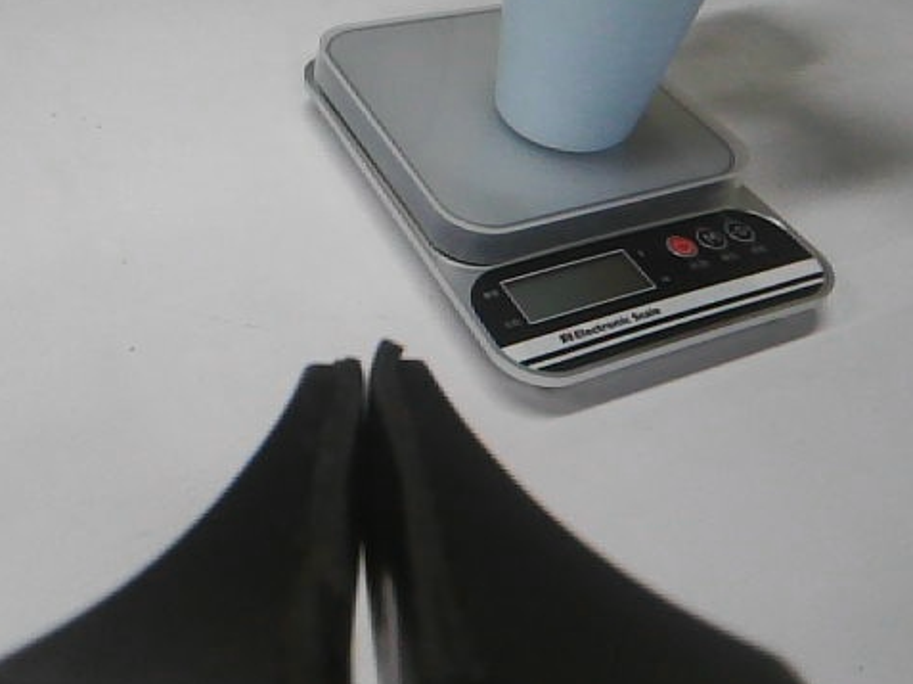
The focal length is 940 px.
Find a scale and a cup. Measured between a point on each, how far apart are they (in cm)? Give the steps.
Scale: at (584, 267), depth: about 34.6 cm
Cup: at (567, 94), depth: about 34.9 cm
Offset across the image: about 6.4 cm
Depth offset = 34.9 - 34.6 = 0.3 cm
Distance = sqrt(offset across the image^2 + depth offset^2) = sqrt(6.4^2 + 0.3^2) = 6.4 cm
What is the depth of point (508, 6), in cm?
35.3
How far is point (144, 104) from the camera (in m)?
0.431
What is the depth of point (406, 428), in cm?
9.9
